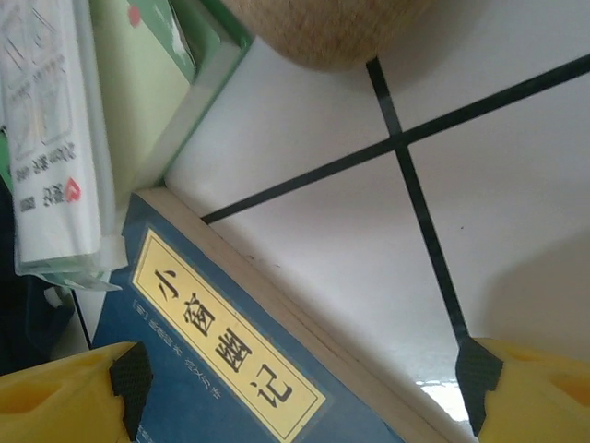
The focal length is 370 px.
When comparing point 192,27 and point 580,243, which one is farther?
point 192,27

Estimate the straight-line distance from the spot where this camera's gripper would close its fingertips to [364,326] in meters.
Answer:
0.03

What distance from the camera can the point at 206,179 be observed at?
144 millimetres

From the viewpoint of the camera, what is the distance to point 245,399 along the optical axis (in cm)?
13.5

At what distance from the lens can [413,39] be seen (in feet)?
0.32

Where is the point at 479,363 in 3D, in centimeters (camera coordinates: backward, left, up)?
(-8.2, -4.2, -3.1)

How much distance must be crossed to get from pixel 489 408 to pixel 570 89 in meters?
0.07

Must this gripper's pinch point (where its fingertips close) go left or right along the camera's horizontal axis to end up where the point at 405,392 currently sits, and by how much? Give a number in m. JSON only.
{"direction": "right", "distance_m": 0.033}

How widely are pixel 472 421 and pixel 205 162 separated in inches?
4.73

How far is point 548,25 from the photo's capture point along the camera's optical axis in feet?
0.28

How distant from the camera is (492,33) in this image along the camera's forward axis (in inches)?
3.52

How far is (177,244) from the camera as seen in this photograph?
141 mm

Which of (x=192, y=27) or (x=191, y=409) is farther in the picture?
(x=191, y=409)

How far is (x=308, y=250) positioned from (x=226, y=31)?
7.8cm

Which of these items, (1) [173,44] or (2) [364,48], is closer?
(2) [364,48]

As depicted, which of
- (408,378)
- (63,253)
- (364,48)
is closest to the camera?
(364,48)

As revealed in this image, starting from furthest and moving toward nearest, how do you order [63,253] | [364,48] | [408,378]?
1. [63,253]
2. [408,378]
3. [364,48]

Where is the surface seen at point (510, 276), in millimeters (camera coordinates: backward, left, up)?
(-95, -57, -13)

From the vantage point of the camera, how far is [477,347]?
8.3 centimetres

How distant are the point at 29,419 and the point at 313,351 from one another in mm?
79

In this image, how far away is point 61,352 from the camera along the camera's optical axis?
227mm

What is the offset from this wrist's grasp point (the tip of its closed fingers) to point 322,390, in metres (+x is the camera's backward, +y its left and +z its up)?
(-0.025, -0.007, -0.019)

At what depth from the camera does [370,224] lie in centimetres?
11.3

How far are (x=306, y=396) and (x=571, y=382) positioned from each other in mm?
76

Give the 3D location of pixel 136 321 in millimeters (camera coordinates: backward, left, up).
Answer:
(-163, 71, -43)

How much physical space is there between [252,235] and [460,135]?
0.254 ft

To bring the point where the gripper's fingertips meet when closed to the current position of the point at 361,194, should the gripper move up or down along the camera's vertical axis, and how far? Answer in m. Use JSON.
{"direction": "up", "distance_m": 0.044}
